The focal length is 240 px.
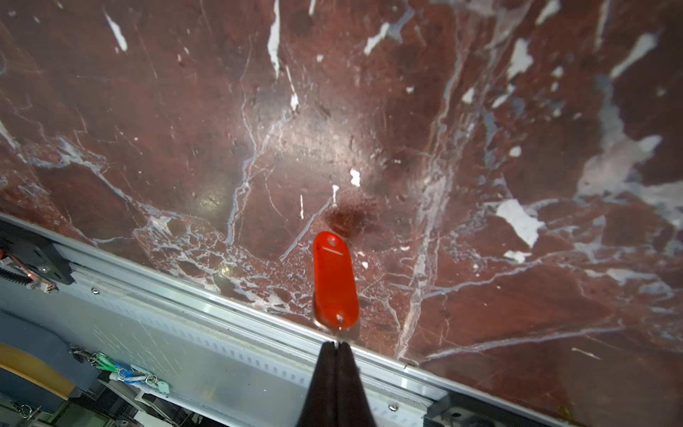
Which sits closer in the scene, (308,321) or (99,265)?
(308,321)

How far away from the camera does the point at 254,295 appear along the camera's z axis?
7.90 inches

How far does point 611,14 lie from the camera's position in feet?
0.213

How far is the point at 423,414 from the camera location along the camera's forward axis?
24.4 centimetres

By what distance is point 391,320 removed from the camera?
0.171 metres

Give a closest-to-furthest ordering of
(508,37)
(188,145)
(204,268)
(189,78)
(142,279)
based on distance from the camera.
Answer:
(508,37), (189,78), (188,145), (204,268), (142,279)

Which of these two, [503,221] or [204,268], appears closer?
[503,221]

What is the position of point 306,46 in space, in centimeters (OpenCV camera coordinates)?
(-1.0, -5.8, 8.8)

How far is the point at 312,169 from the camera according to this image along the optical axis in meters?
0.117

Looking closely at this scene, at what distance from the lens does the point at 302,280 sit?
172mm

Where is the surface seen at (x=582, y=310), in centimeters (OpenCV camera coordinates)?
(12.9, 4.6, 12.4)

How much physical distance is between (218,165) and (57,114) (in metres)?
0.103

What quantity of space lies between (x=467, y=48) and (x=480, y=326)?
147 mm

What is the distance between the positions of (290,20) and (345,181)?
6.2 cm

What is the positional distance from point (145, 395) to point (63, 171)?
599 mm

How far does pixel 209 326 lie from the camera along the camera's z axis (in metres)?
0.258

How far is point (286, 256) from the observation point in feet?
0.527

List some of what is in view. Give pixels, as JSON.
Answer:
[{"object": "key", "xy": [336, 281]}]
